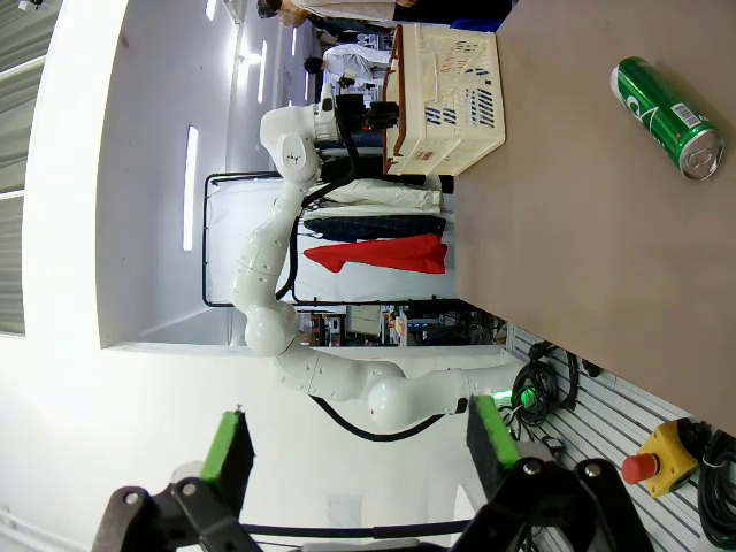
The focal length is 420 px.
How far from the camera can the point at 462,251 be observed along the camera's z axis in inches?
42.48

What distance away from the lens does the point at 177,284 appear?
3.14 meters

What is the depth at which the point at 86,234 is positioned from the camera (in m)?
1.93

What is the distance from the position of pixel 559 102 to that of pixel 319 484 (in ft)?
7.06

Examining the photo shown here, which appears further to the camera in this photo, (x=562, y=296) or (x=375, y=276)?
(x=375, y=276)

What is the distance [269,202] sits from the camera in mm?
2798

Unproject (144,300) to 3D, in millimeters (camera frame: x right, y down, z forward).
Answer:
(-1551, 98, 2575)

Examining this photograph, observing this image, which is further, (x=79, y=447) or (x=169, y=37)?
(x=169, y=37)

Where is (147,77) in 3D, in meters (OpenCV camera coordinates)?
(-1.532, -1.455, 2.324)

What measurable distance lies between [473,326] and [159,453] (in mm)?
2764

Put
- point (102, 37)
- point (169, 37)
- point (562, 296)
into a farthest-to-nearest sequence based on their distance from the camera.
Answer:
point (169, 37)
point (102, 37)
point (562, 296)

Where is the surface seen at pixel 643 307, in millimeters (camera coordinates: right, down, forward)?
(288, 22, 363)

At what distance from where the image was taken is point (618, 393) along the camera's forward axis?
586mm

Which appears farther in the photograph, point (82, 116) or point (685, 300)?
point (82, 116)

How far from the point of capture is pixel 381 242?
2.23 m

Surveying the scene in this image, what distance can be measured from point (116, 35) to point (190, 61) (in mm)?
1225

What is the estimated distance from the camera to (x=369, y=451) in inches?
82.43

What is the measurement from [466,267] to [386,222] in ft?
3.75

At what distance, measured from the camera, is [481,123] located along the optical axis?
0.73m

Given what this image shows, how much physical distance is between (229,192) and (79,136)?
1162 mm

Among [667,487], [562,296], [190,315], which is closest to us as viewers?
[667,487]

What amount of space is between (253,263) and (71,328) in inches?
71.20

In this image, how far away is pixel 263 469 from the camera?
81.19 inches
